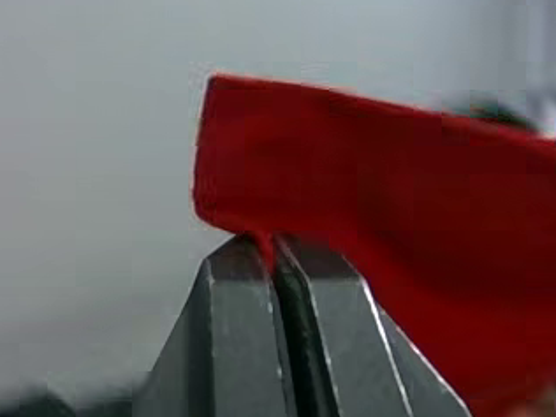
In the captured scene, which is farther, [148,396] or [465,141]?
[465,141]

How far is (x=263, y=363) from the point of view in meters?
0.068

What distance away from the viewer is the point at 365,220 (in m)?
0.115

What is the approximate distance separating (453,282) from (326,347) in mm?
54

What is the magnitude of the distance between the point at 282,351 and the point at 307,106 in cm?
5.3

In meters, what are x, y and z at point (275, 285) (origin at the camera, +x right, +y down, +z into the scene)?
(0.000, 0.009, 0.082)

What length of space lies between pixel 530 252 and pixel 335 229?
30 mm

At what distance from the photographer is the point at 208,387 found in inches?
2.59

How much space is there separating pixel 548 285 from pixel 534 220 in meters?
0.011

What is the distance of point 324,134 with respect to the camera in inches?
4.46

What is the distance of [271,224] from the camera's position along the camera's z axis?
11.3 cm

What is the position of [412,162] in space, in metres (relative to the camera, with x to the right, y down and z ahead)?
(0.021, -0.007, 0.114)

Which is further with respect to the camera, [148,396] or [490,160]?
[490,160]

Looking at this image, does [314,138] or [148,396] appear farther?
[314,138]

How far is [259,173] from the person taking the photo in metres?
0.113

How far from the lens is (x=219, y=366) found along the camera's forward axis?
67 mm

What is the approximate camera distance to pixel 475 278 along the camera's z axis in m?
0.115
